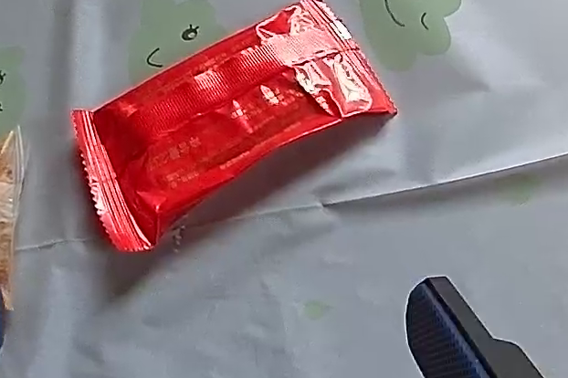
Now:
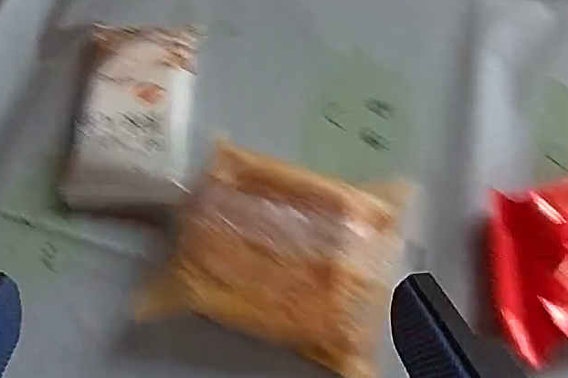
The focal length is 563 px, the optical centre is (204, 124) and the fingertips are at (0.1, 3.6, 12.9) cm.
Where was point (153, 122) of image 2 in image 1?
out of view
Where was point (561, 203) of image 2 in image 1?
[143, 100]
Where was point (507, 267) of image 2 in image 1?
[102, 176]
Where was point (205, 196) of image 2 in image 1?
out of view
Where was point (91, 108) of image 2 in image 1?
out of view
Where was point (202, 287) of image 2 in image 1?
out of view
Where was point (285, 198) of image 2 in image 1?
out of view
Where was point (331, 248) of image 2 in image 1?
out of view
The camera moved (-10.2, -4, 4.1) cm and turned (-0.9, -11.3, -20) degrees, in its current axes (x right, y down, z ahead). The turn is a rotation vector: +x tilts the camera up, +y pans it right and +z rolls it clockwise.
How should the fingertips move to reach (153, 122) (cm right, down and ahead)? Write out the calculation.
Same point in image 1: out of view, so can't triangulate
Depth: about 21.6 cm
Right of the camera = (x - centre x) * depth / focal length = (153 - 204) * 21.6 / 563 = -2.0 cm
Down from the camera = (y - centre y) * depth / focal length = (122 - 124) * 21.6 / 563 = -0.1 cm
Offset = (right, down, depth) - fingertips = (-2.0, -0.1, 21.6) - (0.1, 3.6, 12.9) = (-2.1, -3.7, 8.7) cm
Would closing now pinch that exact spot? no
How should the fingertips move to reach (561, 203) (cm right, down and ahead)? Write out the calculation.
Same point in image 1: (143, 100)
Lens distortion: too large to triangulate
Depth: about 16.7 cm
Right of the camera: about 12.5 cm
Down from the camera: about 2.8 cm
Offset = (right, down, depth) - fingertips = (12.5, 2.8, 16.7) - (0.1, 3.6, 12.9) = (12.4, -0.8, 3.8) cm
Would closing now pinch that exact spot? no
